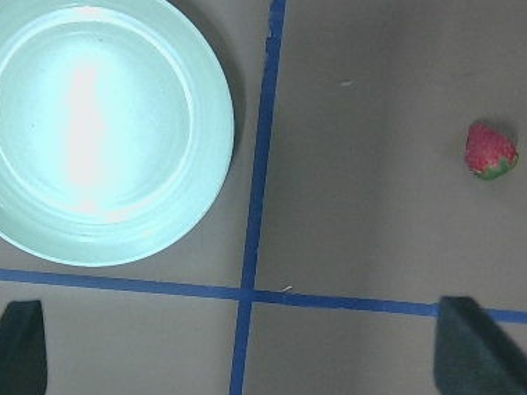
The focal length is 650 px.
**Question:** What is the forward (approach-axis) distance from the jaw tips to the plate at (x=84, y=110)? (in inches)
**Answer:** That'd be 11.2 in.

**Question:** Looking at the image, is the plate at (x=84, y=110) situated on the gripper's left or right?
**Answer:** The plate at (x=84, y=110)? left.

